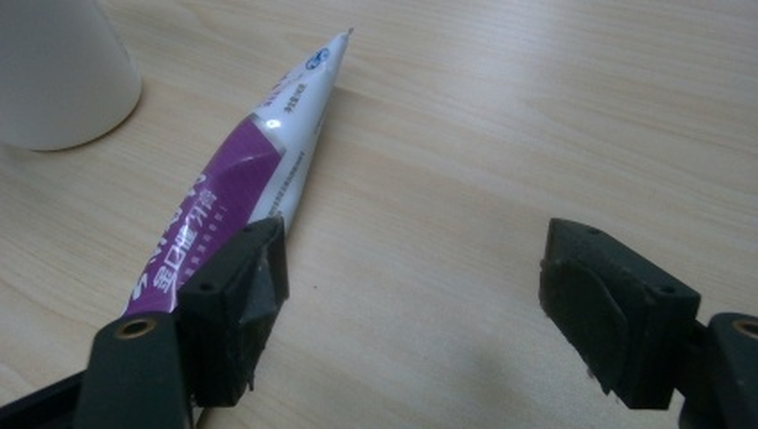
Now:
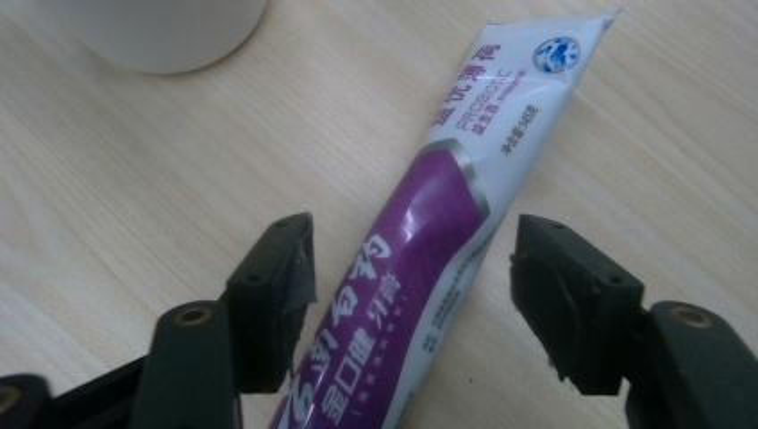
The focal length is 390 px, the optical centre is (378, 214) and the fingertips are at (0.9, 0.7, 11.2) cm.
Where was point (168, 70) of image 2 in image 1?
[67, 144]
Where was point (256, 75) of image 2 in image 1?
[135, 137]
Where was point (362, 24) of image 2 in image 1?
[211, 94]
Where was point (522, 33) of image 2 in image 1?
[302, 61]
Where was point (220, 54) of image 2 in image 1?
[108, 128]
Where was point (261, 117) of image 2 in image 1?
[139, 159]
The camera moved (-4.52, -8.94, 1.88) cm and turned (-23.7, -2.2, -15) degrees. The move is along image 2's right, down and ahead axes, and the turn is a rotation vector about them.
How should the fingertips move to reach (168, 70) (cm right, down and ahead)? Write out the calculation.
Same point in image 1: (67, 144)
Lens distortion: small
Corrected for the turn = (67, 144) rotated by (23.7, 2.2, 15) degrees = (79, -142)
Parallax in y = -142 − 70 = -212 px
Pixels from centre = -142 − 214 = -356 px
Depth = (focal length × move down − pixels from centre × move ahead) / parallax = (390 × (-8.94) − (-356) × 1.88) / (-212) = (-3486.6 − (-669.28)) / (-212) = -2817.32 / (-212) = 13.3 cm
Right of the camera = (x − centre x) × depth / focal length = (168 − 378) × 13.3 / 390 = -7.2 cm
Down from the camera = (y − centre y) × depth / focal length = (70 − 214) × 13.3 / 390 = -4.9 cm
Offset = (right, down, depth) − fingertips = (-7.2, -4.9, 13.3) − (0.9, 0.7, 11.2) = (-8.1, -5.6, 2.1) cm
If I closed now, would that point be between the fingertips? no
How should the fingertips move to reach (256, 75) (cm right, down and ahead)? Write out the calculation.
Same point in image 1: (135, 137)
Lens distortion: small
Corrected for the turn = (135, 137) rotated by (23.7, 2.2, 15) degrees = (159, -130)
Parallax in y = -130 − 75 = -205 px
Pixels from centre = -130 − 214 = -344 px
Depth = (focal length × move down − pixels from centre × move ahead) / parallax = (390 × (-8.94) − (-344) × 1.88) / (-205) = (-3486.6 − (-646.72)) / (-205) = -2839.88 / (-205) = 13.9 cm
Right of the camera = (x − centre x) × depth / focal length = (256 − 378) × 13.9 / 390 = -4.3 cm
Down from the camera = (y − centre y) × depth / focal length = (75 − 214) × 13.9 / 390 = -5.0 cm
Offset = (right, down, depth) − fingertips = (-4.3, -5.0, 13.9) − (0.9, 0.7, 11.2) = (-5.2, -5.7, 2.7) cm
If I closed now, would that point be between the fingertips? no
